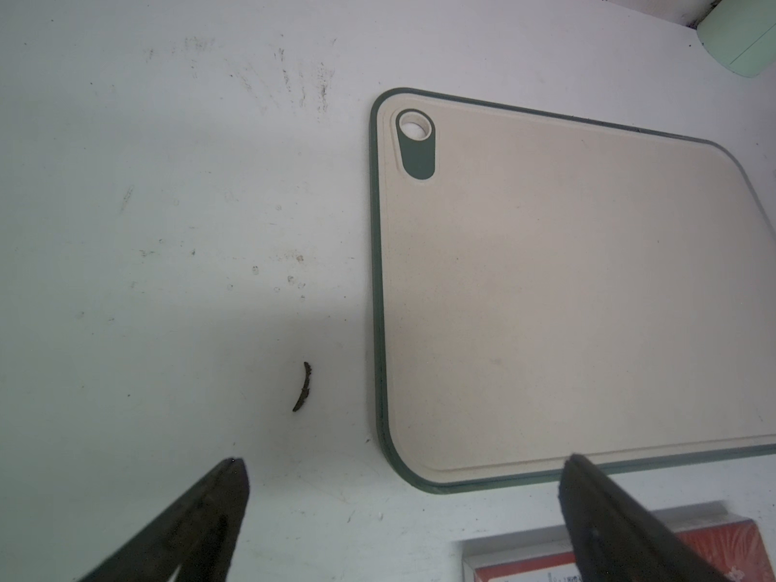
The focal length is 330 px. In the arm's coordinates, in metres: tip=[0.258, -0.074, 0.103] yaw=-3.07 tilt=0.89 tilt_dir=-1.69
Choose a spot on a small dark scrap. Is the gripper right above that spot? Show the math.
Small dark scrap: at (305, 391)
Where the gripper would land: (367, 454)
Offset right in the picture ≈ -0.037 m
Offset up in the picture ≈ 0.030 m
Picture right, in the arm's axes = (cos(yaw), sin(yaw)) = (cos(-3.07), sin(-3.07)) = (-0.997, -0.072)
Picture up, in the arm's axes = (-sin(yaw), cos(yaw)) = (0.072, -0.997)
Move = offset right · picture right + offset up · picture up = -0.037 · (-0.997, -0.072) + 0.030 · (0.072, -0.997) = (0.039, -0.027) m
New position = tip + move = (0.258, -0.074) + (0.039, -0.027) = (0.297, -0.101) m
Distance to move = √(0.039² + (-0.027)²) = 0.047 m
Lined up (within 0.02 m)? 0.047 ≥ 0.02, so no
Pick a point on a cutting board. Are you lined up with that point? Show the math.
Cutting board: at (596, 318)
Where the gripper would land: (367, 454)
Offset right in the picture ≈ 0.166 m
Offset up in the picture ≈ 0.083 m
Picture right, in the arm's axes = (cos(yaw), sin(yaw)) = (cos(-3.07), sin(-3.07)) = (-0.997, -0.072)
Picture up, in the arm's axes = (-sin(yaw), cos(yaw)) = (0.072, -0.997)
Move = offset right · picture right + offset up · picture up = 0.166 · (-0.997, -0.072) + 0.083 · (0.072, -0.997) = (-0.160, -0.095) m
New position = tip + move = (0.258, -0.074) + (-0.160, -0.095) = (0.098, -0.169) m
Distance to move = √((-0.160)² + (-0.095)²) = 0.186 m
Lined up (within 0.02 m)? 0.186 ≥ 0.02, so no
